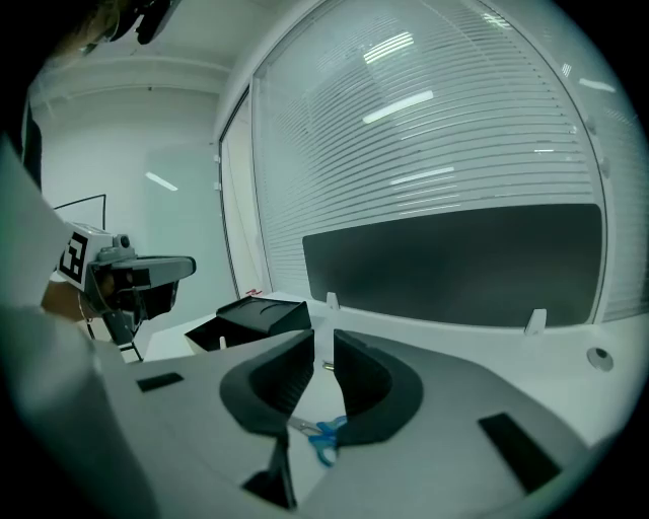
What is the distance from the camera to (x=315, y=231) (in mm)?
532

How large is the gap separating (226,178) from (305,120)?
1.53m

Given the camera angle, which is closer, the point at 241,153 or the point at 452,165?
the point at 452,165

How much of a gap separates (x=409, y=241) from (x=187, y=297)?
6.099 feet

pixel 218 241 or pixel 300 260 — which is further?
pixel 218 241

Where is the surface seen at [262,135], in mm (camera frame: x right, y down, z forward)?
(-341, -680, 696)

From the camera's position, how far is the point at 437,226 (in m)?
0.26

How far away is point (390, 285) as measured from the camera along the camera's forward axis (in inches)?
13.82

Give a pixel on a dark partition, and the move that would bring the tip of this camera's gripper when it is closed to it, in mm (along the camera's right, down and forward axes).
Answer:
(456, 264), offset (271, -37, 138)

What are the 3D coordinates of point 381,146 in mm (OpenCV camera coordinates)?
(151, -281, 329)

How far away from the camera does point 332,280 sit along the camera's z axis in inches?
18.84

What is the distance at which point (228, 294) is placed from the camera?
4.839ft

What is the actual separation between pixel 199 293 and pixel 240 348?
1.76m

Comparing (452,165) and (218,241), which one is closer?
(452,165)

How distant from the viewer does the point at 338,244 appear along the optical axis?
43.8 cm

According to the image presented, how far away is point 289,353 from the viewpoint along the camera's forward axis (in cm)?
7.5

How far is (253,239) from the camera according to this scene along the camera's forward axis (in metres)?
1.89

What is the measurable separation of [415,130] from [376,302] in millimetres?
441
